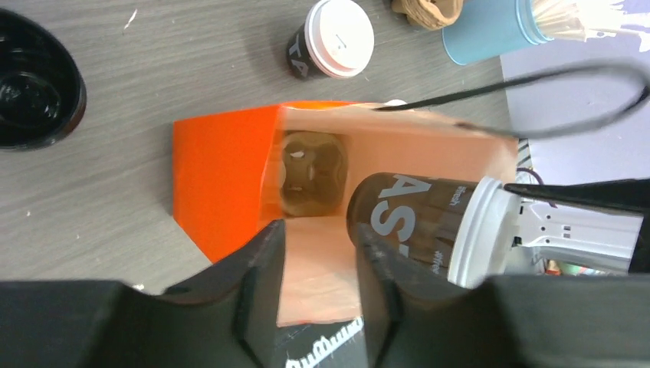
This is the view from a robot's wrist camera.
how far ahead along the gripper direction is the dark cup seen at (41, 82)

About 17.1cm

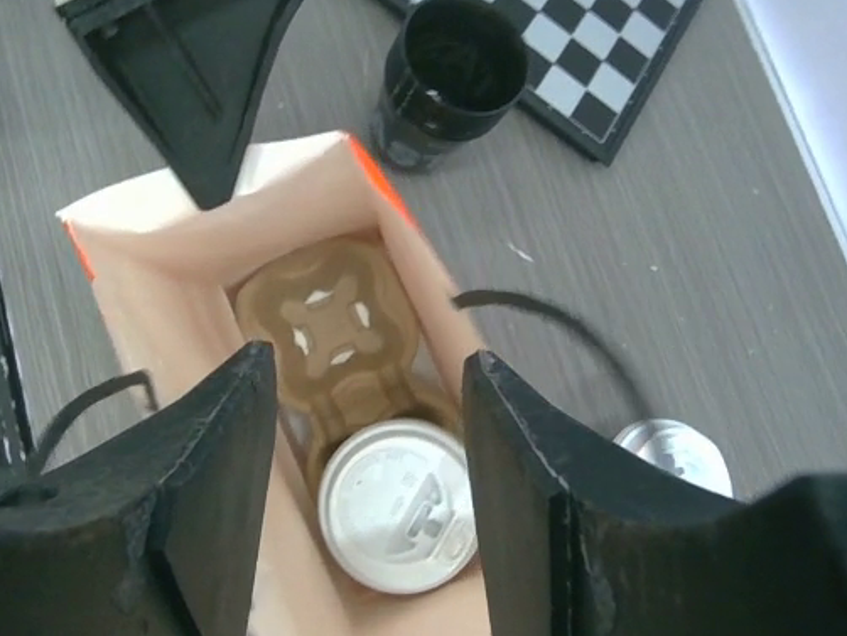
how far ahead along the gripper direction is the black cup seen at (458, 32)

About 36.7cm

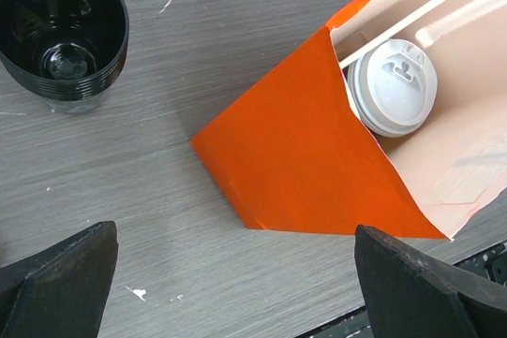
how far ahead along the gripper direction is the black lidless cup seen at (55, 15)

About 22.1cm

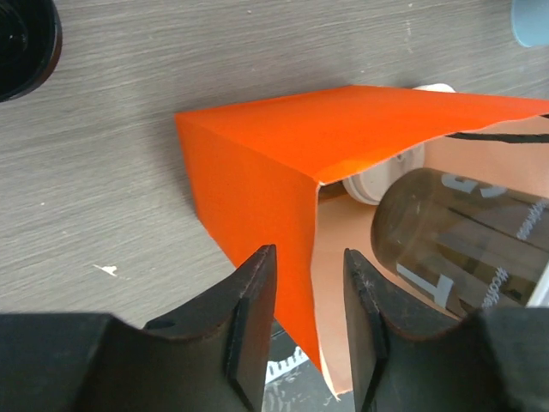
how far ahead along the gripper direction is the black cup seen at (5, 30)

About 18.6cm

